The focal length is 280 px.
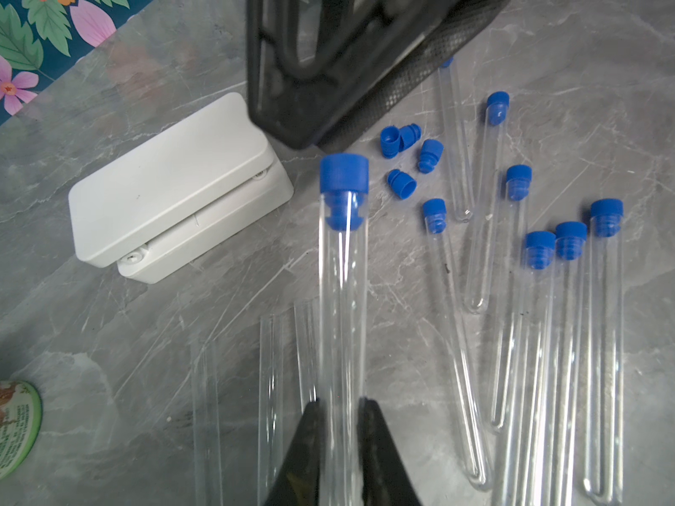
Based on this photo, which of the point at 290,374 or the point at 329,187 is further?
the point at 290,374

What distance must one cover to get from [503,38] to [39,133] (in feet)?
1.61

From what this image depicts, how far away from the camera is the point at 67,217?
0.28 metres

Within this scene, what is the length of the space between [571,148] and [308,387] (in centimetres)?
24.5

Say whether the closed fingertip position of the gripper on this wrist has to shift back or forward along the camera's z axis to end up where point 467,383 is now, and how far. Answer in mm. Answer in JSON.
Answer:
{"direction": "forward", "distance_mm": 71}

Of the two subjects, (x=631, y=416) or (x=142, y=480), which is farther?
(x=142, y=480)

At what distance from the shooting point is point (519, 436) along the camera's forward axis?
0.503ft

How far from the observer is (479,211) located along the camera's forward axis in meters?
0.20

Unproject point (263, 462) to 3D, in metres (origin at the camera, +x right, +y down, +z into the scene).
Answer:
(-0.045, 0.120, 0.175)

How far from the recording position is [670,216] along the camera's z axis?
0.17 m

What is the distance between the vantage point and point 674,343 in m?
0.15

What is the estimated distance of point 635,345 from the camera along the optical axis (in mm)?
155

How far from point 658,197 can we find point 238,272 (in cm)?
29.5

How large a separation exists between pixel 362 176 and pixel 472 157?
164 millimetres

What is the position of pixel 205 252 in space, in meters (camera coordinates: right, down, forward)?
(-0.106, 0.000, 0.234)

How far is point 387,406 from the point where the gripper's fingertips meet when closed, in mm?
89

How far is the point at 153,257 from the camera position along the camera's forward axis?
0.698 feet

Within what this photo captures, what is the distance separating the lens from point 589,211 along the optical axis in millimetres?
184

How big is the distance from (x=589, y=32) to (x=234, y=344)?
0.37 m

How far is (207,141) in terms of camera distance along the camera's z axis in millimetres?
198

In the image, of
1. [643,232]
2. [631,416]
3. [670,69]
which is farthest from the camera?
[670,69]

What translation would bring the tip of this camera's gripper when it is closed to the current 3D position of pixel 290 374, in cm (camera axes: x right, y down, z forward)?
(-3.5, 2.5, 9.4)

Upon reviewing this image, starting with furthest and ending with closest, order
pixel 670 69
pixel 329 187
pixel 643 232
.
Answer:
1. pixel 670 69
2. pixel 643 232
3. pixel 329 187

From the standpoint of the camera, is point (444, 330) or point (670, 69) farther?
point (670, 69)

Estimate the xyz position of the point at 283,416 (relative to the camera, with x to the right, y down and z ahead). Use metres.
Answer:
(-0.034, 0.098, 0.181)

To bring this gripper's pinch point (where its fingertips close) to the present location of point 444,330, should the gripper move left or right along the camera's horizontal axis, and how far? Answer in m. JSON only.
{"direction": "right", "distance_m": 0.064}

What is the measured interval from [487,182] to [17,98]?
535 millimetres
